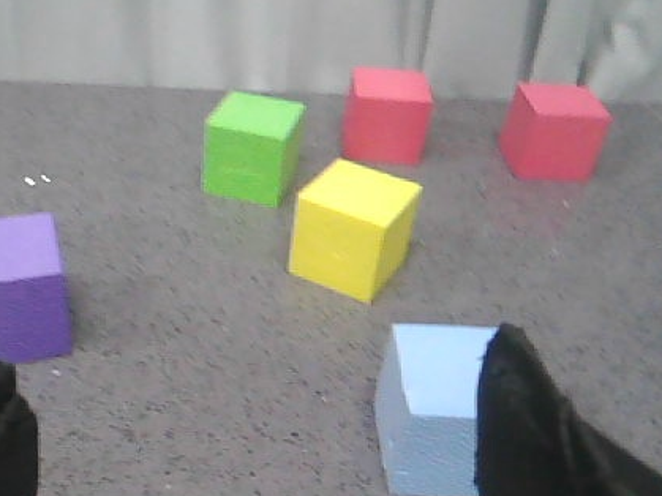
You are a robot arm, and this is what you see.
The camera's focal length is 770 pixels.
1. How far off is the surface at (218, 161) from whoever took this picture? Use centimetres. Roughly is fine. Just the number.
57
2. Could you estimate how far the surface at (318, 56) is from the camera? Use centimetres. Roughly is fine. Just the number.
74
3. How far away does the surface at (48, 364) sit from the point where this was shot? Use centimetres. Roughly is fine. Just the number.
42
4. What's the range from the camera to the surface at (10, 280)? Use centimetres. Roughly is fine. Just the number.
39
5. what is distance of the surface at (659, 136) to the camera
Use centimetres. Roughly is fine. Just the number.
75
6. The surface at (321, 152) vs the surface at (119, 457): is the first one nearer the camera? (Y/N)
N
